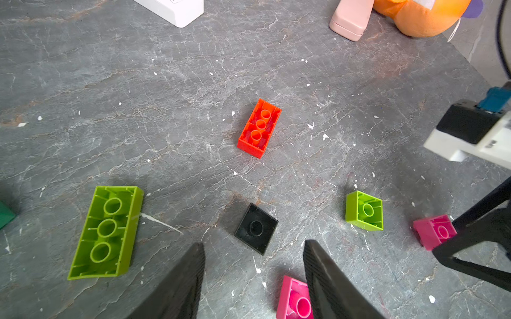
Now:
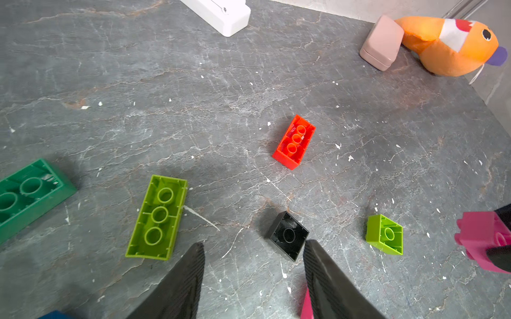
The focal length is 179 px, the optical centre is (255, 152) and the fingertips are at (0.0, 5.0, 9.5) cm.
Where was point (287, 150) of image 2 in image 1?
[251, 138]
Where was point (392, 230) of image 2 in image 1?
[372, 205]
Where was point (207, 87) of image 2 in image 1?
[161, 84]
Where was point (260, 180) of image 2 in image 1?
[226, 174]
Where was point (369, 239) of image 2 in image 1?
[348, 218]
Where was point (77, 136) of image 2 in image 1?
[14, 156]
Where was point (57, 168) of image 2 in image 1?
out of view
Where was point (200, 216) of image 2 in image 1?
[161, 222]
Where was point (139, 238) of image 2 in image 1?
[85, 257]
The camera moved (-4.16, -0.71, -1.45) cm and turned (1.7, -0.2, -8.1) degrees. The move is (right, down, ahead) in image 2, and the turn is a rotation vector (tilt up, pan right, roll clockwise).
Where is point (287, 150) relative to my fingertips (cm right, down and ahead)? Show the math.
Same point in image 1: (251, 138)
Lens distortion: small
Without the rotation = (251, 138) rotated by (-1.7, 0.2, 8.1) degrees = (253, 143)
Disparity in x = 253 - 287 = -34 px
Pixels from centre = 253 - 255 = -2 px
Depth = (focal length * move right - pixels from centre * move ahead) / disparity = (179 * (-4.16) - (-2) * (-1.45)) / (-34) = (-744.64 - 2.9) / (-34) = -747.54 / (-34) = 22.0 cm
Right of the camera = (x - centre x) * depth / focal length = (287 - 255) * 22.0 / 179 = 3.9 cm
Down from the camera = (y - centre y) * depth / focal length = (150 - 152) * 22.0 / 179 = -0.2 cm
Offset = (right, down, depth) - fingertips = (3.9, -0.2, 22.0) - (0.0, 5.0, 9.5) = (3.9, -5.2, 12.5) cm
Is that point where the fingertips would close? no
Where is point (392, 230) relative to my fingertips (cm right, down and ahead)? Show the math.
Same point in image 1: (372, 205)
Lens distortion: small
Without the rotation = (372, 205) rotated by (-1.7, 0.2, 8.1) degrees = (365, 227)
Disparity in x = 365 - 392 = -27 px
Pixels from centre = 365 - 255 = 110 px
Depth = (focal length * move right - pixels from centre * move ahead) / disparity = (179 * (-4.16) - 110 * (-1.45)) / (-27) = (-744.64 - (-159.5)) / (-27) = -585.14 / (-27) = 21.7 cm
Right of the camera ≈ 16.8 cm
Down from the camera ≈ 8.9 cm
Offset = (right, down, depth) - fingertips = (16.8, 8.9, 21.7) - (0.0, 5.0, 9.5) = (16.8, 3.9, 12.2) cm
Is that point where the fingertips would close? no
